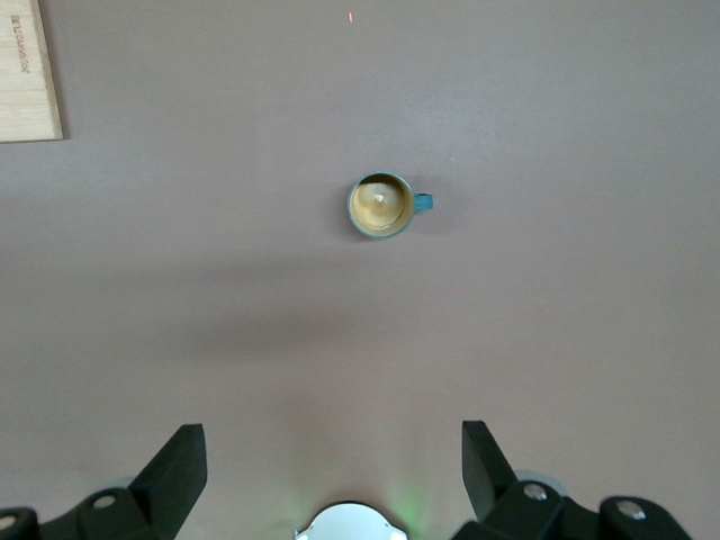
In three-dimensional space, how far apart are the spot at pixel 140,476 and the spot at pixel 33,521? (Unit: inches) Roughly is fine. 1
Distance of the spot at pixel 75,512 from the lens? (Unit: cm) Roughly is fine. 10
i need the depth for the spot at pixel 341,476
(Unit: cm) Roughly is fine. 71
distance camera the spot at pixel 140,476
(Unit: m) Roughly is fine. 0.12
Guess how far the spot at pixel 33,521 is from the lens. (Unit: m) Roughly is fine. 0.10
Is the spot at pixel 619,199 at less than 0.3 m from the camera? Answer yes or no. No
